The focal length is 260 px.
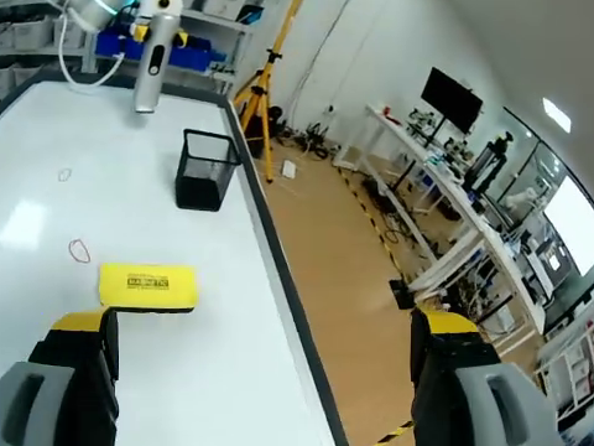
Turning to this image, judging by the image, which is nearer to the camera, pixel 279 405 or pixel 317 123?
pixel 279 405

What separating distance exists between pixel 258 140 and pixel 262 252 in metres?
1.739

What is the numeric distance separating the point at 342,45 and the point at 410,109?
1.453m

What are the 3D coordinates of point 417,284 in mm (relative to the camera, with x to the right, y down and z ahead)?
(912, 469, 1780)

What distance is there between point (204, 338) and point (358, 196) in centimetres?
231.8

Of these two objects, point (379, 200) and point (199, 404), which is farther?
point (379, 200)

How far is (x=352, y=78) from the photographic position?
2.567m

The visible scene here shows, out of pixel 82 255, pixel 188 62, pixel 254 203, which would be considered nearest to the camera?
pixel 82 255

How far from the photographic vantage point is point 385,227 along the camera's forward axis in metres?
2.284

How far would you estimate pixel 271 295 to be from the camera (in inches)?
13.36

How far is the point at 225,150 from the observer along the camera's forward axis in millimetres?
375

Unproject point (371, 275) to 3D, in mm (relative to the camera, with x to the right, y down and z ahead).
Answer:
(523, 368, 1742)

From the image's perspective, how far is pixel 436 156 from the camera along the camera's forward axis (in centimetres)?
182.4

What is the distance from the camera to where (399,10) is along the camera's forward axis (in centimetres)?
205.8

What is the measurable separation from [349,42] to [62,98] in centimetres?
270.8

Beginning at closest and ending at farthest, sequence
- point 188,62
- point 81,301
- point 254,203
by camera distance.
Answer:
point 81,301 → point 254,203 → point 188,62

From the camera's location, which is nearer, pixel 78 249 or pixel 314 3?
pixel 78 249

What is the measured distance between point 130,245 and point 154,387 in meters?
0.177

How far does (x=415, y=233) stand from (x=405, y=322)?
84.8 centimetres

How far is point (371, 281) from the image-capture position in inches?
67.10

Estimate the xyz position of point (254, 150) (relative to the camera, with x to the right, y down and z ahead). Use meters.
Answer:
(-0.331, -0.567, 1.973)

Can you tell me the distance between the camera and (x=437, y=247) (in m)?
2.556

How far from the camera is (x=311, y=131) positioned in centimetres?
283.3
